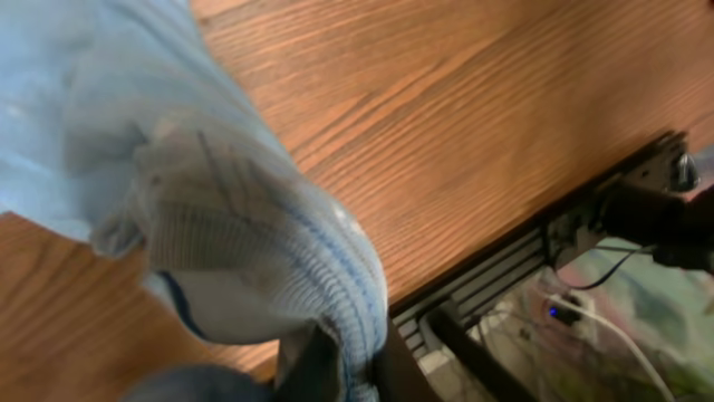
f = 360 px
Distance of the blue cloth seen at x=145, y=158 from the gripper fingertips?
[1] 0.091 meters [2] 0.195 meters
2
